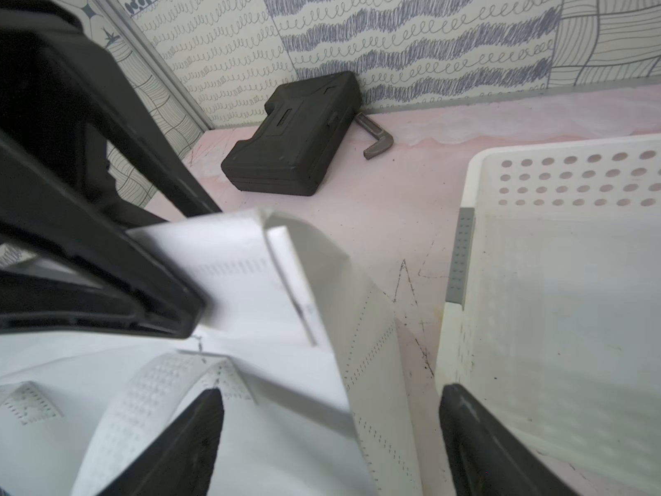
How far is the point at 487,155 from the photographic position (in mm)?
249

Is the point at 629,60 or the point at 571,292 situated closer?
the point at 571,292

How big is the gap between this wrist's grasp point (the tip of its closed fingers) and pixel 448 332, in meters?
0.121

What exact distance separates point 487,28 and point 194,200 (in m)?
0.455

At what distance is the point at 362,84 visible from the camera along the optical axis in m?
0.507

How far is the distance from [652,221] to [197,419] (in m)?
0.362

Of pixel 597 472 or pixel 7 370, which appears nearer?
pixel 7 370

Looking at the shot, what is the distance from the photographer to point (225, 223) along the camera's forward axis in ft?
0.228

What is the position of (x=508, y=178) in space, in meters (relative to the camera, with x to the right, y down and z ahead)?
(0.168, -0.061, 0.262)

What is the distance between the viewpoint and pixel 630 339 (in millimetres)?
212

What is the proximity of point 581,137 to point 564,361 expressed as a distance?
0.803 feet

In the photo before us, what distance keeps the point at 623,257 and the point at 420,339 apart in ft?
0.600

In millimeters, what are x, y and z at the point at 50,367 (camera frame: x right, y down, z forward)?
(-139, 55, 137)

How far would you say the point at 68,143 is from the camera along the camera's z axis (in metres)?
0.092

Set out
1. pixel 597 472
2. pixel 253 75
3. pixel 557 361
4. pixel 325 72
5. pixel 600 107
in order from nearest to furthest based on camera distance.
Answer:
pixel 597 472 → pixel 557 361 → pixel 600 107 → pixel 325 72 → pixel 253 75

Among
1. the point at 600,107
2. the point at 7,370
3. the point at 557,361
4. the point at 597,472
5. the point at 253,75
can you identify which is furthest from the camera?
the point at 253,75

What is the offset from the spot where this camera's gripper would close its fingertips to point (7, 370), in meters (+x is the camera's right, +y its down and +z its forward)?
(-0.165, 0.010, 0.046)

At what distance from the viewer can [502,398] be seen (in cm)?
22.5

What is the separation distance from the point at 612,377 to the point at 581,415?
35 millimetres

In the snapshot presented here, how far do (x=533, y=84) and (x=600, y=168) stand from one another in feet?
0.797

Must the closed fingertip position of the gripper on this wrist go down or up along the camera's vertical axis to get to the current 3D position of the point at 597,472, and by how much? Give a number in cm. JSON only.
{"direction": "down", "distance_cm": 8.8}

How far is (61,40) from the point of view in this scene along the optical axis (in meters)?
0.082

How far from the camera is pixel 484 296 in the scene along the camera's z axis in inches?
10.53

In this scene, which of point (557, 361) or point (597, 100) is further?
point (597, 100)

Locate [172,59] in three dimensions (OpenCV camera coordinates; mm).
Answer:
(-385, -428, 666)

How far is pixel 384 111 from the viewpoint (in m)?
0.516

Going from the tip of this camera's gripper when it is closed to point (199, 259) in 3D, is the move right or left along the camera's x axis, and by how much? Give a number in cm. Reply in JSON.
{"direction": "left", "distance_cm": 3.7}
